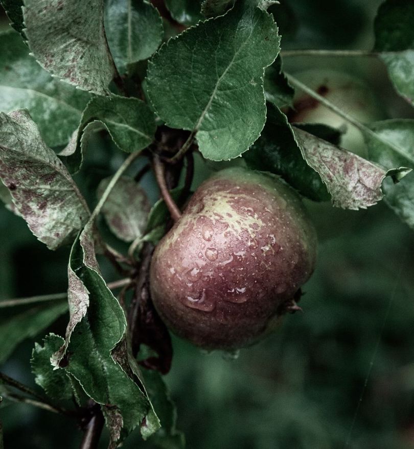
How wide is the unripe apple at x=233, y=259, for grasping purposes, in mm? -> Roughly 63 mm
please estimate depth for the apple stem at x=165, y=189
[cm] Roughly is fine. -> Roughly 29 cm
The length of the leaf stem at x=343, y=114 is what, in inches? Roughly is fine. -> Roughly 2 in
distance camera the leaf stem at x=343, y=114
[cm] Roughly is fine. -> Roughly 31 cm
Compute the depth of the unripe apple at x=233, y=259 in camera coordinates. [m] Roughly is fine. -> Roughly 0.27 m
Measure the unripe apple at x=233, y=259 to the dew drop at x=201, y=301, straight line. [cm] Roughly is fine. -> Roughly 2 cm
